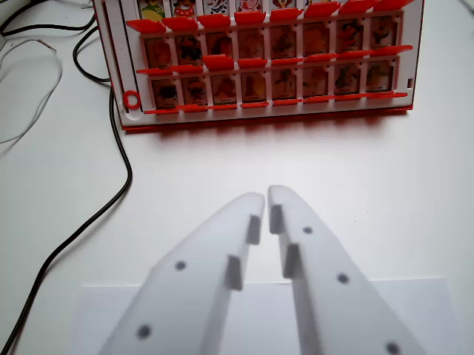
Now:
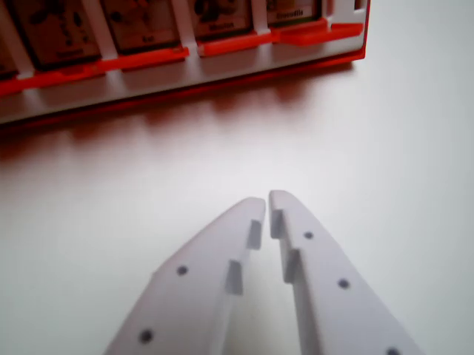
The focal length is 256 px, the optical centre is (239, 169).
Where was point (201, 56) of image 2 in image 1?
[335, 100]
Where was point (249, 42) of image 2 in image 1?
[356, 96]
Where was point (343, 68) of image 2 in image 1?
[401, 113]
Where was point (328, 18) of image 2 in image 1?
[394, 90]
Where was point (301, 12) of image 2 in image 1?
[381, 87]
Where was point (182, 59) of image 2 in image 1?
[327, 101]
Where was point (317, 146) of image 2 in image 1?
[384, 144]
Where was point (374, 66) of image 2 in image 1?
[419, 114]
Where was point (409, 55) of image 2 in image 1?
[440, 111]
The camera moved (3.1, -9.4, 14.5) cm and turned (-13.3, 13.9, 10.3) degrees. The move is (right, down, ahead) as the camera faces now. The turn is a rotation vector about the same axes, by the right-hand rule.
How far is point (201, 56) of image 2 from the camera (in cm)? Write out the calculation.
In image 1: (335, 100)
Lens distortion: small
Without the rotation = (335, 100) rotated by (13.3, -13.9, -10.3) degrees = (255, 25)
Disparity in x = 255 - 201 = 54 px
Pixels from centre = 255 - 239 = 16 px
Depth = (focal length × move right - pixels from centre × move ahead) / disparity = (256 × 3.1 - 16 × 14.5) / 54 = (793.6 - 232) / 54 = 561.6 / 54 = 10.4 cm
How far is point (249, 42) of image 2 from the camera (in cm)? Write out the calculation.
In image 1: (356, 96)
Lens distortion: small
Without the rotation = (356, 96) rotated by (13.3, -13.9, -10.3) degrees = (275, 19)
Disparity in x = 275 - 249 = 26 px
Pixels from centre = 275 - 239 = 36 px
Depth = (focal length × move right - pixels from centre × move ahead) / disparity = (256 × 3.1 - 36 × 14.5) / 26 = (793.6 - 522) / 26 = 271.6 / 26 = 10.4 cm
